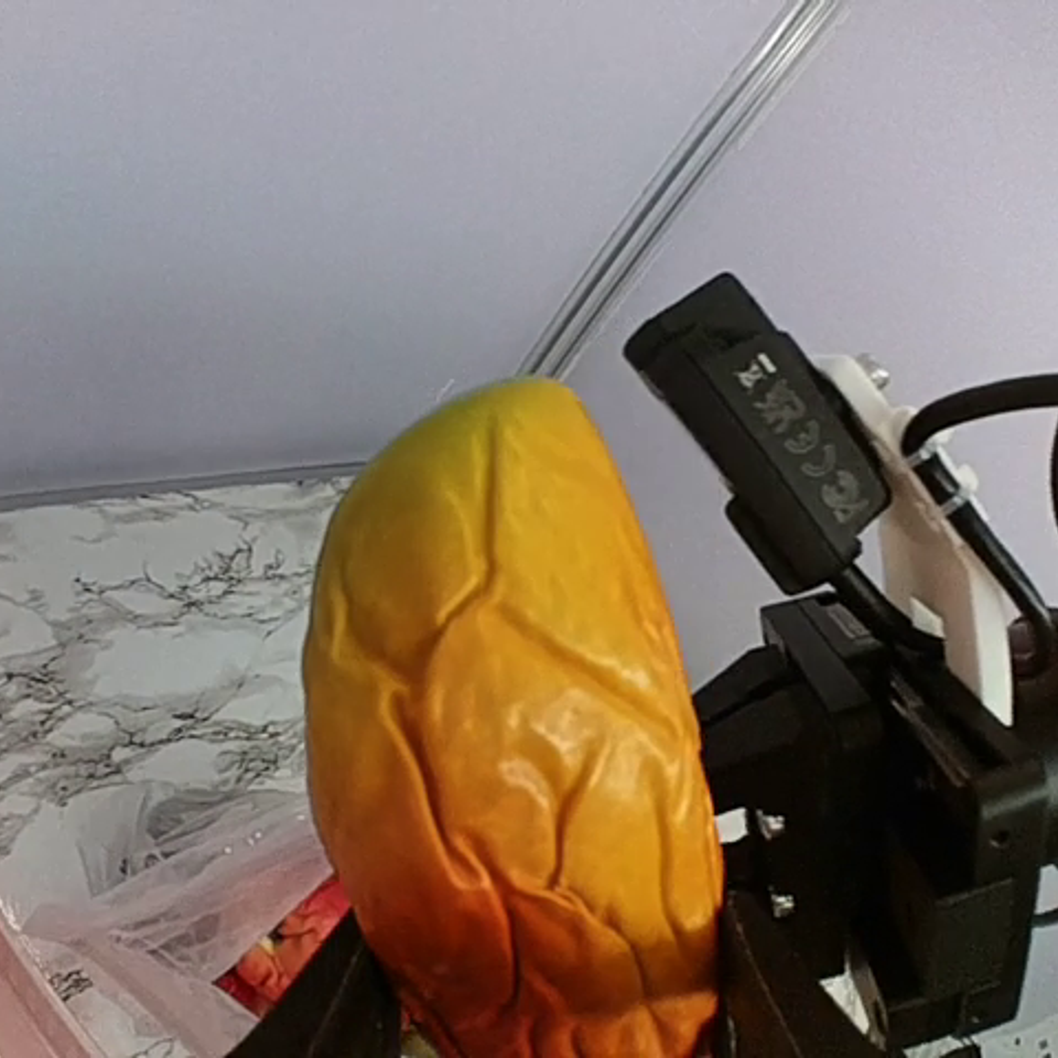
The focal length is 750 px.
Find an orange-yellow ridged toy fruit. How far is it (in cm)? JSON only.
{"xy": [516, 816], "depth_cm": 6.6}
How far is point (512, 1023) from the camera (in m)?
0.07
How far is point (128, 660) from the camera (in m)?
0.42
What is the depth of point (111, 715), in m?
0.39
